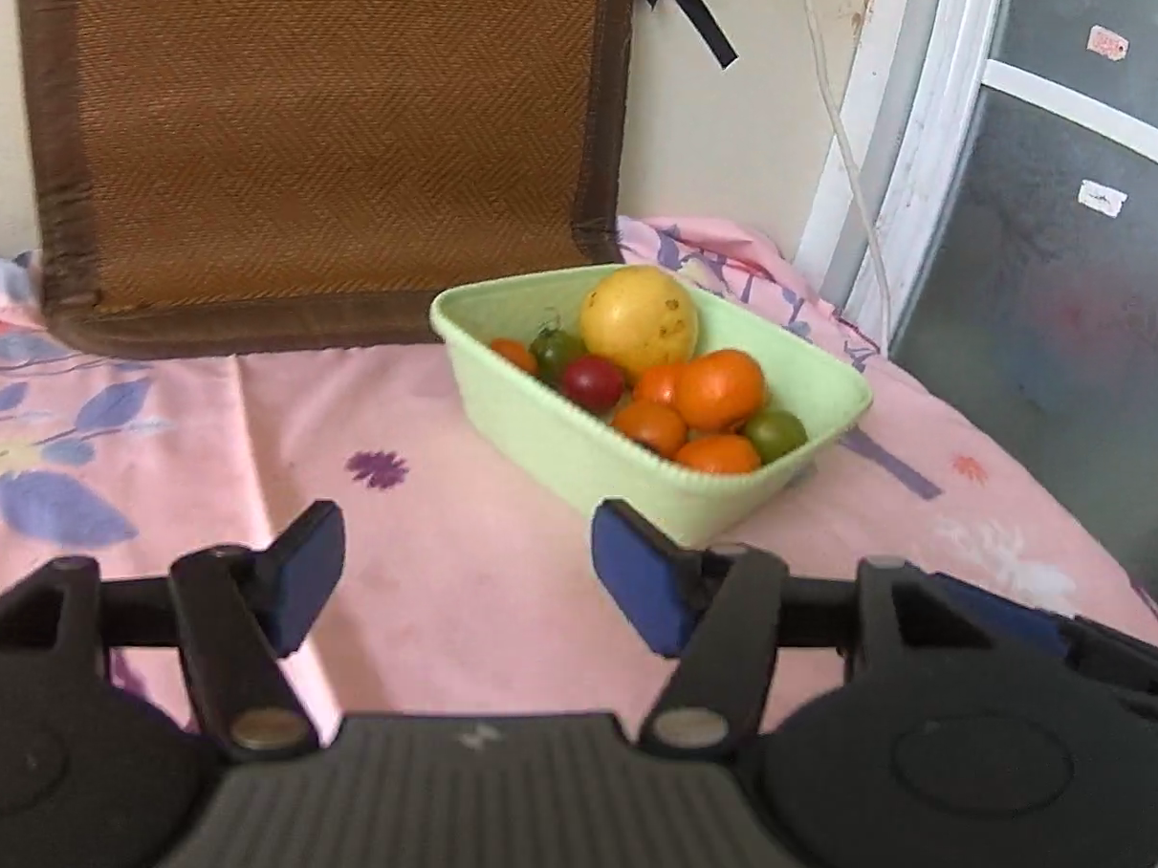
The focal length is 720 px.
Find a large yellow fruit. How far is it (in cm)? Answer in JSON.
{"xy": [639, 319], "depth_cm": 35.7}
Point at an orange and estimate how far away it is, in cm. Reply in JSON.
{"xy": [718, 388], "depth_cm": 29.2}
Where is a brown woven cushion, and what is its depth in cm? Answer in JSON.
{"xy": [325, 31], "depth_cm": 38.5}
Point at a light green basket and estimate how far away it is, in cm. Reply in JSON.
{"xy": [548, 436], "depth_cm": 27.8}
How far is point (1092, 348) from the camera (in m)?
0.392
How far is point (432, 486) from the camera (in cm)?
29.0
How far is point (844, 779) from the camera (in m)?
0.046
